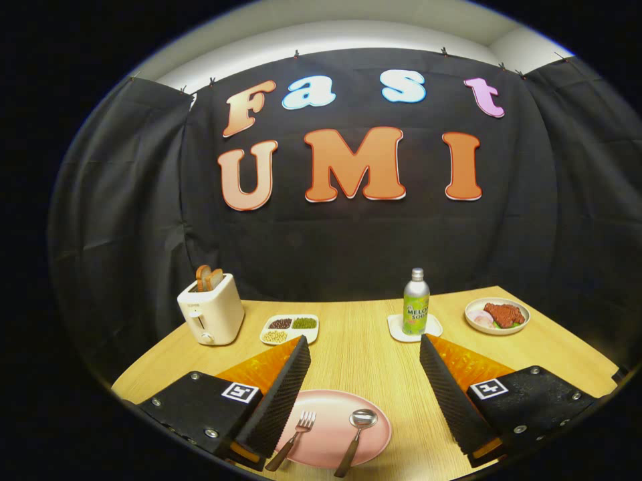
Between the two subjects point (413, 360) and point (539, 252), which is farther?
point (539, 252)

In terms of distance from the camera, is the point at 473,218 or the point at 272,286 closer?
the point at 473,218

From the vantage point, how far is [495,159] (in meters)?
0.58

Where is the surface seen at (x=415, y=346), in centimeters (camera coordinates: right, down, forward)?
(20.2, 27.6, 40.4)

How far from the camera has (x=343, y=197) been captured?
729 mm

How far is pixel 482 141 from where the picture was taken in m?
0.57

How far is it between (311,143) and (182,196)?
0.66 metres

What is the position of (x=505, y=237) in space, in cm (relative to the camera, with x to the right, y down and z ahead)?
(70.7, -2.3, 62.6)

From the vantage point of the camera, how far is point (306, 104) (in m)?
0.68

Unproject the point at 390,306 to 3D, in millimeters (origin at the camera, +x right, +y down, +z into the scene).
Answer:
(208, 237, 622)

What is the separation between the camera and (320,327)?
0.56m

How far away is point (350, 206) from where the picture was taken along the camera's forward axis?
731 millimetres

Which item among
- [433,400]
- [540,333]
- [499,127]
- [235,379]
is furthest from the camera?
[499,127]

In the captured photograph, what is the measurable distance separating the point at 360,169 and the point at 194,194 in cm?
72.8

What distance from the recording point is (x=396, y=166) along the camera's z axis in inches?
26.11

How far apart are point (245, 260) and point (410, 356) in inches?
28.76

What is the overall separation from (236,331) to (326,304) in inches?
12.30

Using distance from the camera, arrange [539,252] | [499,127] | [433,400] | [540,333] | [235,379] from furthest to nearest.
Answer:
[539,252] → [499,127] → [540,333] → [433,400] → [235,379]

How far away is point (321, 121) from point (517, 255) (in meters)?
0.98

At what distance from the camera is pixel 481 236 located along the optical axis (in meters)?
0.65

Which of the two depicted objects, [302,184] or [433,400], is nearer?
[433,400]

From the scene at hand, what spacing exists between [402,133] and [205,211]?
0.86 m

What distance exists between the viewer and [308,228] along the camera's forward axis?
77.9 cm
